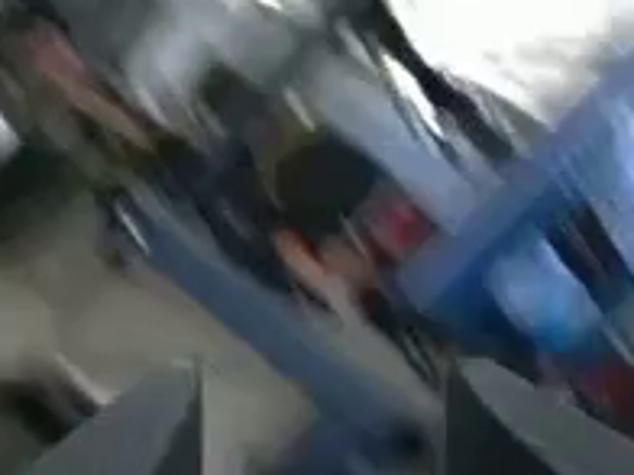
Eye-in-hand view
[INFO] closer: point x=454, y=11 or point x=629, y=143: Point x=629, y=143.
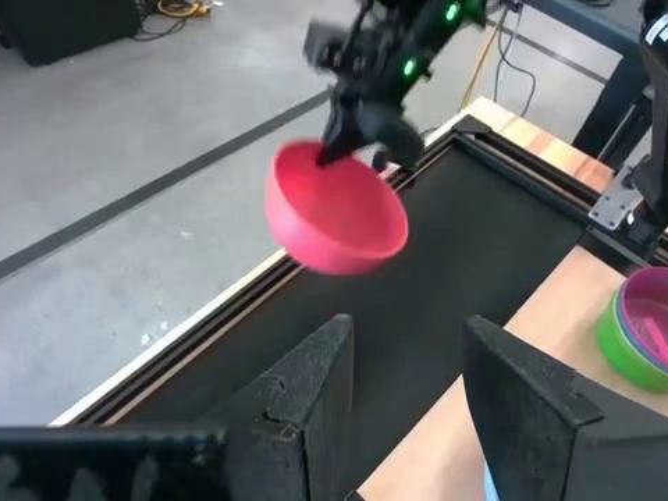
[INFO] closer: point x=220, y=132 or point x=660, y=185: Point x=660, y=185.
